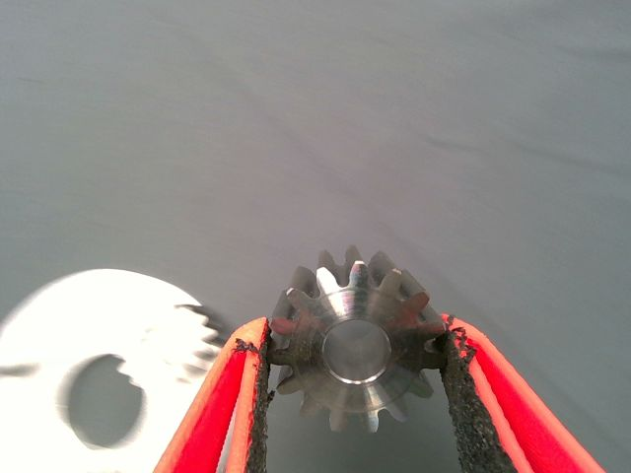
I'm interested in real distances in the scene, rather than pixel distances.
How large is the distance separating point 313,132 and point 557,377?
0.647 ft

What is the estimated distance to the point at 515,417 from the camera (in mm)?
66

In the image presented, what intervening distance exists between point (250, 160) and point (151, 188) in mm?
64

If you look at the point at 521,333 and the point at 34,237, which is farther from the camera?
the point at 34,237

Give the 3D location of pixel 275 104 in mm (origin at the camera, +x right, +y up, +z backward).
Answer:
(-29, 80, -238)

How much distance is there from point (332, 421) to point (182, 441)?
0.04 meters

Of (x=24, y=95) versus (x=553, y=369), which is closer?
(x=553, y=369)

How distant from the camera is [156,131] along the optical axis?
0.24 meters

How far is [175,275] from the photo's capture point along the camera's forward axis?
8.80 inches

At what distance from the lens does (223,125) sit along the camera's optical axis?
237 mm

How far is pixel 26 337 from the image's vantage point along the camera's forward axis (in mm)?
212

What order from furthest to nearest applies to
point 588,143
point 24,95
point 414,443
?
point 24,95 → point 588,143 → point 414,443

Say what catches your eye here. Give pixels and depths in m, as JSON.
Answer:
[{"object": "plate", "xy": [58, 335], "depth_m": 0.211}, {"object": "smaller gear", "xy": [355, 356], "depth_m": 0.086}]

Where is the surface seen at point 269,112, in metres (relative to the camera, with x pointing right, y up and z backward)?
(-0.033, 0.074, -0.237)

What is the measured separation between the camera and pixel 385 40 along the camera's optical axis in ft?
0.79

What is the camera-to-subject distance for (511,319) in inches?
8.30

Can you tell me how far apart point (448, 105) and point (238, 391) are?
0.704 feet

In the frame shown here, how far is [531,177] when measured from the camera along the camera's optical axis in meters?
0.22
